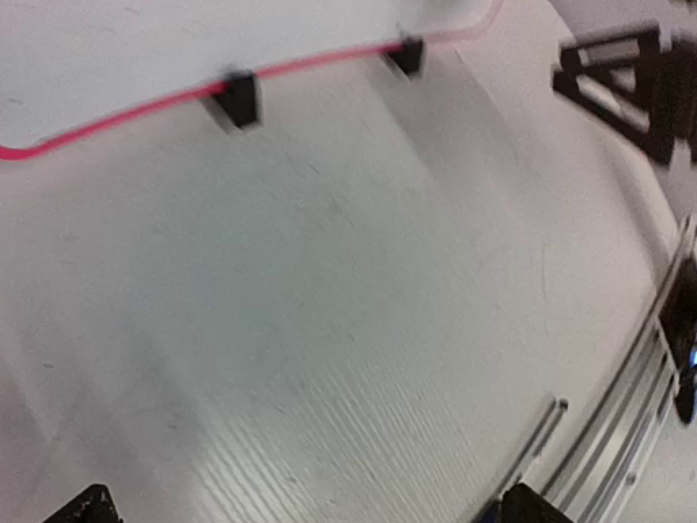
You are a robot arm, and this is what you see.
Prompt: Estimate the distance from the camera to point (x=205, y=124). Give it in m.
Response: 0.246 m.

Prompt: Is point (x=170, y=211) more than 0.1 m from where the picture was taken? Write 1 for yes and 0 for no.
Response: 1

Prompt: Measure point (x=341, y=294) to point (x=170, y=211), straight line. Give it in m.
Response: 0.103 m.

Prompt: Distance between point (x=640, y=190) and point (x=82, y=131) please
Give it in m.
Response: 0.635 m.

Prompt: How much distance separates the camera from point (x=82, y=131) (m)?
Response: 0.188 m.

